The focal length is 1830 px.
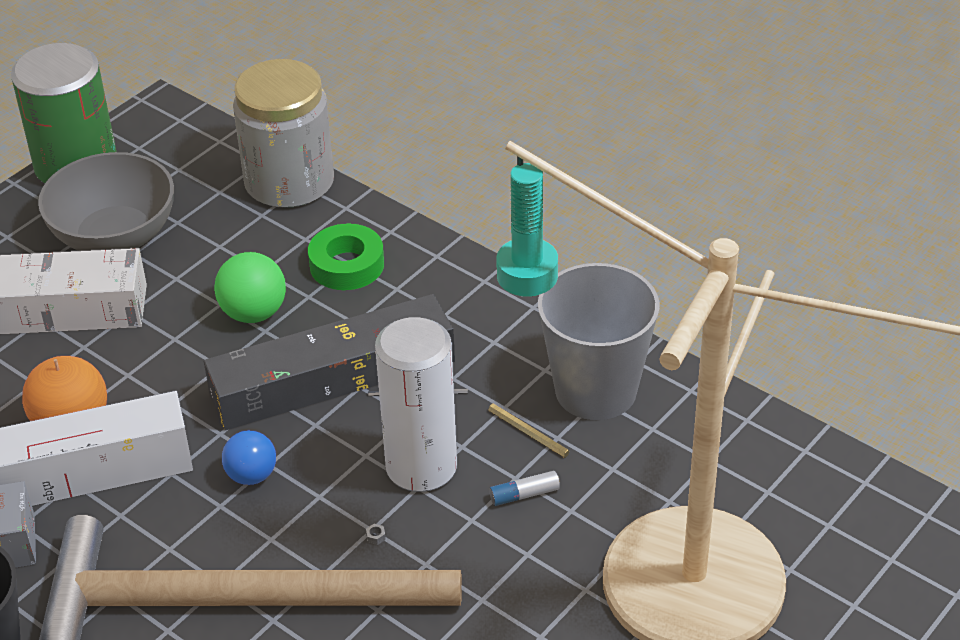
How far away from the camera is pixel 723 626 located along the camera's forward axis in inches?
48.65

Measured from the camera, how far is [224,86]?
3.195m

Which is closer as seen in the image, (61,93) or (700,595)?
(700,595)

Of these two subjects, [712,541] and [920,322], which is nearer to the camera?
[920,322]

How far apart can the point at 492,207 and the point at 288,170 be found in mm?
1402

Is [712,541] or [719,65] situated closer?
[712,541]

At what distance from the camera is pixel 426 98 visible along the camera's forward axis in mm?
3156

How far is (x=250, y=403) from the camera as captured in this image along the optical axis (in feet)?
4.551

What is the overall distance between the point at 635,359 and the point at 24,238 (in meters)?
0.557

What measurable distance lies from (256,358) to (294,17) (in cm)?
203.7

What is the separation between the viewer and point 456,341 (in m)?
1.462

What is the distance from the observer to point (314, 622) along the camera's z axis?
4.145 feet

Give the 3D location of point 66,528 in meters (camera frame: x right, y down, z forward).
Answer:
(-0.294, 0.148, 1.302)

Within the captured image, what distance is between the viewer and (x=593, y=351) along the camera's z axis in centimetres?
132.8

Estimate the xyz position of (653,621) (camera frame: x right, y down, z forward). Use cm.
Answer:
(11.8, 20.4, 124.0)

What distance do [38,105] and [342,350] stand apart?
14.38 inches

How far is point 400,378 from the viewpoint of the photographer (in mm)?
1263
